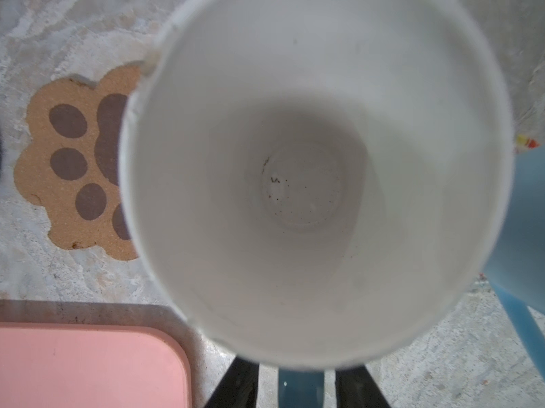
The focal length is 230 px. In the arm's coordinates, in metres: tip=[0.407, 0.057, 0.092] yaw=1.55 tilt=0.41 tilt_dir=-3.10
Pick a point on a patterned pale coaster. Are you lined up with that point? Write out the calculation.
Patterned pale coaster: pixel (66, 167)
Spot straight below the gripper: (292, 286)
Gap right in the picture ≈ -0.153 m
Gap up in the picture ≈ 0.080 m
Picture right, in the arm's axes = (cos(yaw), sin(yaw)) = (cos(1.55), sin(1.55)) = (0.021, 1.000)
Picture up, in the arm's axes = (-sin(yaw), cos(yaw)) = (-1.000, 0.021)
Move = gap right * picture right + gap up * picture up = -0.153 * (0.021, 1.000) + 0.080 * (-1.000, 0.021) = (-0.083, -0.151) m
Goal = tip + move = (0.407, 0.057) + (-0.083, -0.151) = (0.324, -0.094) m
Length of the move = sqrt((-0.083)^2 + (-0.151)^2) = 0.172 m
Lined up (within 0.02 m)? 0.172 >= 0.02, so no
